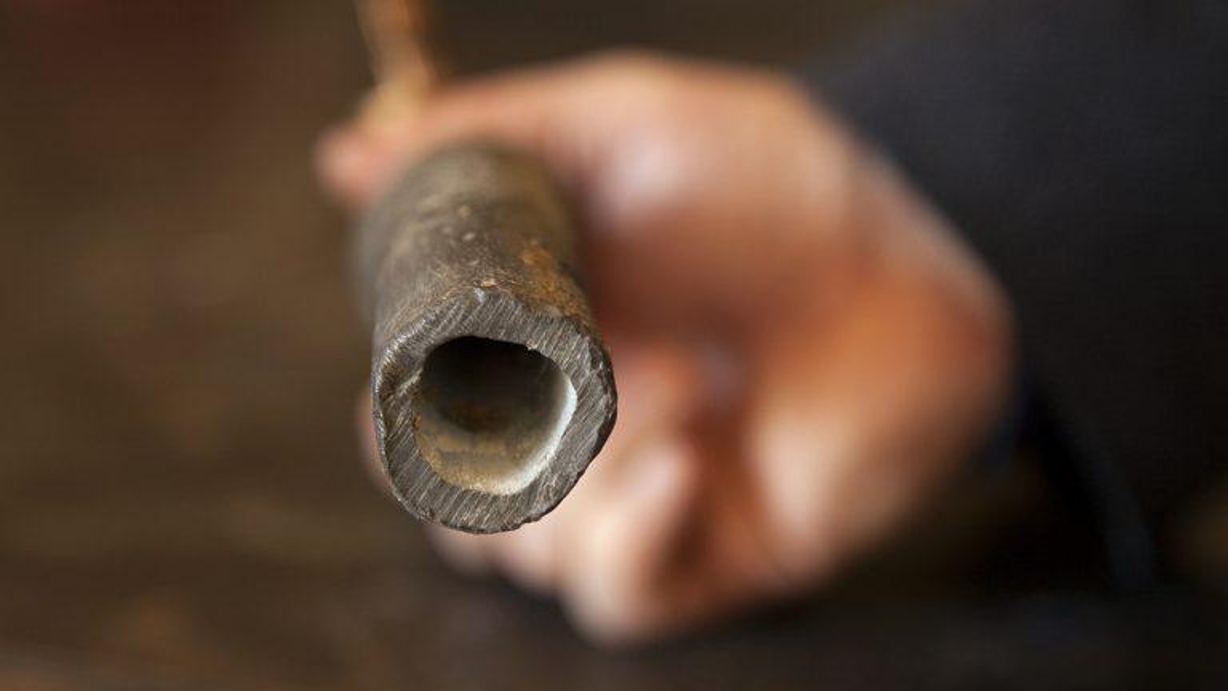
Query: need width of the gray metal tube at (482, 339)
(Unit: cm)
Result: 3.0
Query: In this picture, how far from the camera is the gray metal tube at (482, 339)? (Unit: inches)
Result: 12.6
